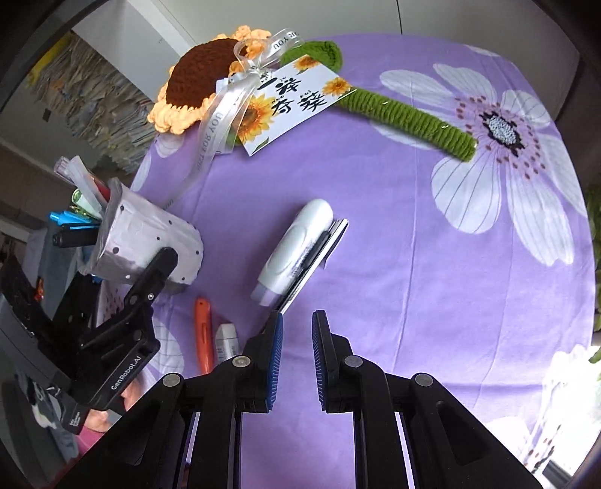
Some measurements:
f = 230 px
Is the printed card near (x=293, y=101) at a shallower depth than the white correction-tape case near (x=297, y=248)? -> No
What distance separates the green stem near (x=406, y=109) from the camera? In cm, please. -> 14 cm
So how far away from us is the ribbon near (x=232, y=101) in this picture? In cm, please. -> 16 cm
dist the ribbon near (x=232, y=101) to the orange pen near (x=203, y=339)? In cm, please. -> 20 cm
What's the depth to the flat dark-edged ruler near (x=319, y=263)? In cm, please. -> 16 cm
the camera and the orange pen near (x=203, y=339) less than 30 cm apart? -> Yes
